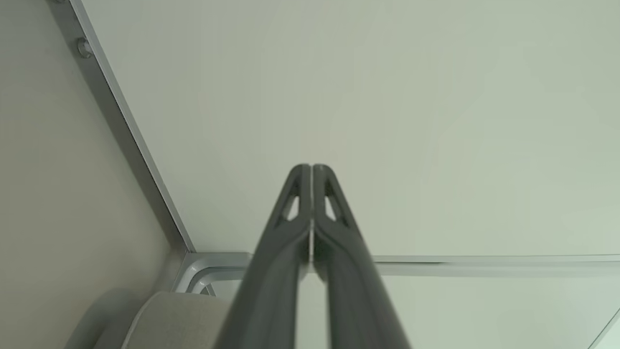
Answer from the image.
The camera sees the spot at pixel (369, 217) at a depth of 80.4 cm.
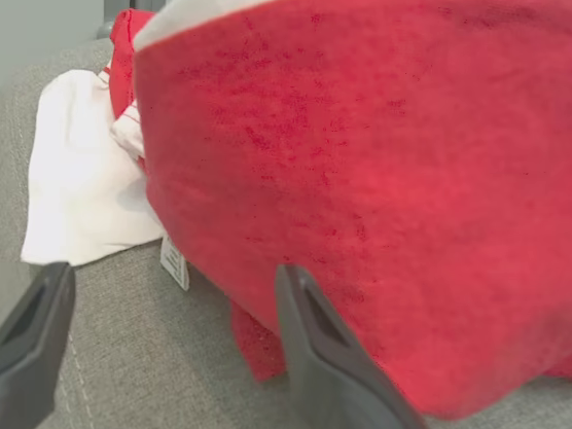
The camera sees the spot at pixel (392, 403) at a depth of 7.8 cm.
